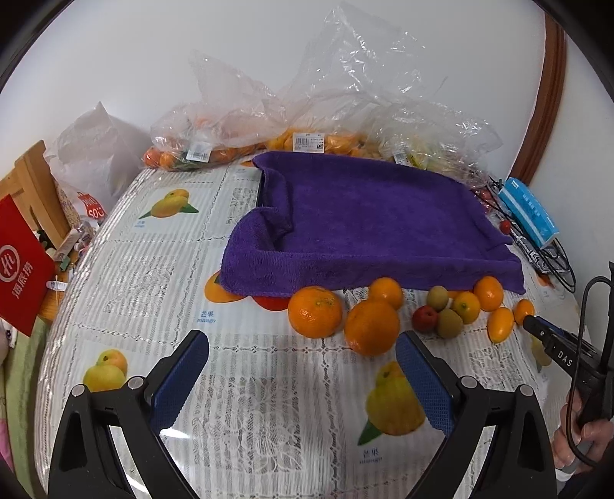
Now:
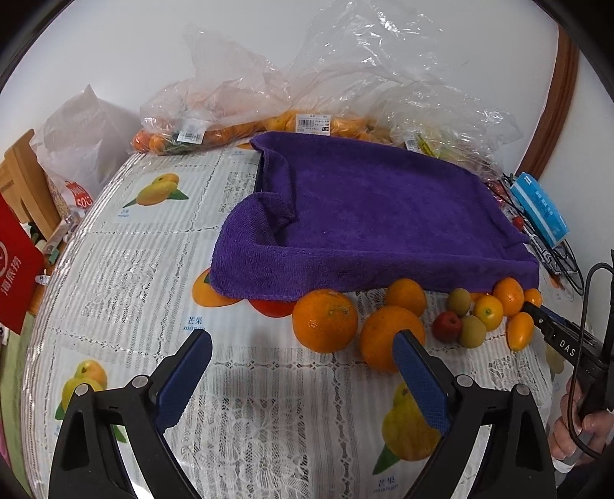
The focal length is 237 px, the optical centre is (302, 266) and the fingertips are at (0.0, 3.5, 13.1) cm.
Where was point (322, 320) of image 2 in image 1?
[311, 310]
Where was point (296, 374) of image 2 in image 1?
[291, 357]
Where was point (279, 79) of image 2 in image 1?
[276, 104]
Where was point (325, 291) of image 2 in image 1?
[314, 287]
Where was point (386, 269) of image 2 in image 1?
[369, 269]
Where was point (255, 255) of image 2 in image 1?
[258, 259]
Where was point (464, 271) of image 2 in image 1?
[442, 270]
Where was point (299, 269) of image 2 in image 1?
[293, 270]
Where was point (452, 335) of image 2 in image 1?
[429, 326]
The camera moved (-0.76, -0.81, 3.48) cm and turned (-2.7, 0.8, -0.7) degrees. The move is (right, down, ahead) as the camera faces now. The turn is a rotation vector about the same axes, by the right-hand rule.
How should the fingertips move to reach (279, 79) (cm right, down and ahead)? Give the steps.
Same point in image 1: (276, 104)
Lens distortion: too large to triangulate
Estimated depth: about 20.6 cm
Right of the camera: about -2.6 cm
Down from the camera: about -21.3 cm
Offset = (right, down, depth) - fingertips = (-2.6, -21.3, 20.6) - (0.0, 3.5, 13.1) = (-2.6, -24.8, 7.5) cm
Between the fingers? no
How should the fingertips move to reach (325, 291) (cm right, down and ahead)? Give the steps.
Same point in image 1: (314, 287)
Lens distortion: small
With the camera's turn undone = (314, 287) rotated by (2.7, -0.8, 0.7) degrees = (310, 276)
Parallax in x = 310 - 325 = -15 px
Pixels from centre = 310 - 302 = 8 px
Depth = (focal length * move right - pixels from centre * move ahead) / parallax = (237 * (-0.76) - 8 * 3.48) / (-15) = (-180.12 - 27.84) / (-15) = -207.96 / (-15) = 13.9 cm
Right of the camera = (x - centre x) * depth / focal length = (325 - 302) * 13.9 / 237 = 1.3 cm
Down from the camera = (y - centre y) * depth / focal length = (291 - 266) * 13.9 / 237 = 1.5 cm
Offset = (right, down, depth) - fingertips = (1.3, 1.5, 13.9) - (0.0, 3.5, 13.1) = (1.3, -2.0, 0.8) cm
Between the fingers? maybe
